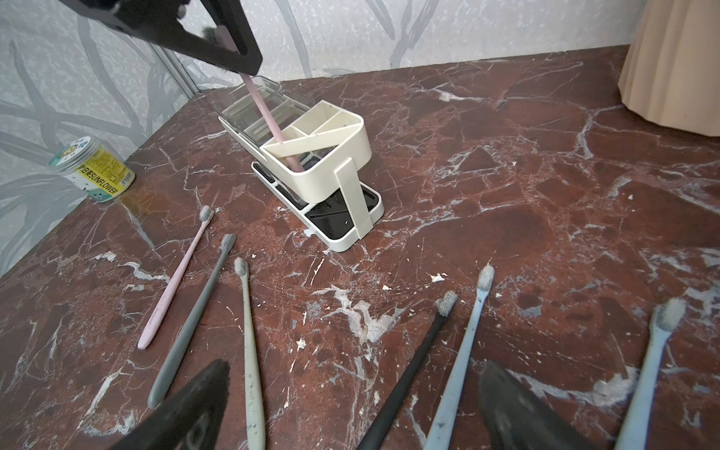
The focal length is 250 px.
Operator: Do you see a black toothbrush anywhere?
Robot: Yep.
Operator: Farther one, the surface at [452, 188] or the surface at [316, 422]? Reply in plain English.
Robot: Between the surface at [452, 188] and the surface at [316, 422], the greater distance from the camera belongs to the surface at [452, 188].
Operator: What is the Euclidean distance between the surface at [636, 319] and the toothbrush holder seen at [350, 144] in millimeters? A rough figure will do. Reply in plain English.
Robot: Taking depth into account, the surface at [636, 319] and the toothbrush holder seen at [350, 144] are 252 millimeters apart.
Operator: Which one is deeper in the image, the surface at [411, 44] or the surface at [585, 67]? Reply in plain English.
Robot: Depth comparison of the surface at [585, 67] and the surface at [411, 44]: the farther is the surface at [411, 44].
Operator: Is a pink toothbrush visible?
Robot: Yep.
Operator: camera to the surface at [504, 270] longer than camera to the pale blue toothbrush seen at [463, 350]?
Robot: Yep.
